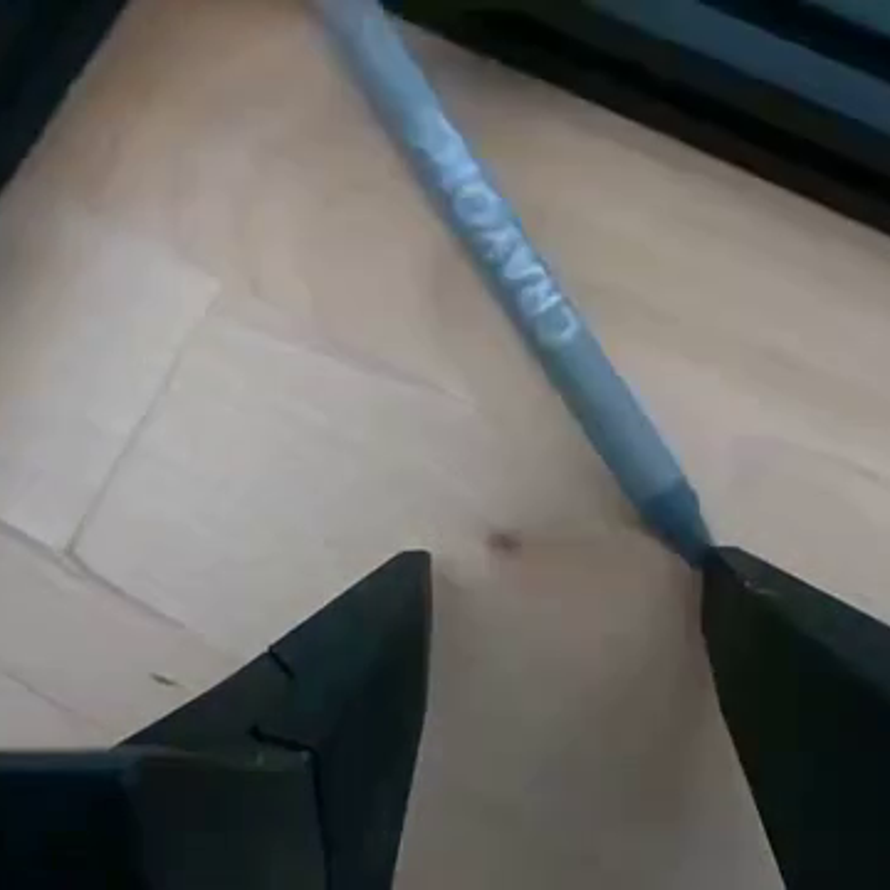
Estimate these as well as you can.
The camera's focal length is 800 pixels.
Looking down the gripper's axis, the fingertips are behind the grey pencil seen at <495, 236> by 1.1 in.
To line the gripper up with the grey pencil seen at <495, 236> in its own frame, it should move 0.4 in left and 1.8 in up.
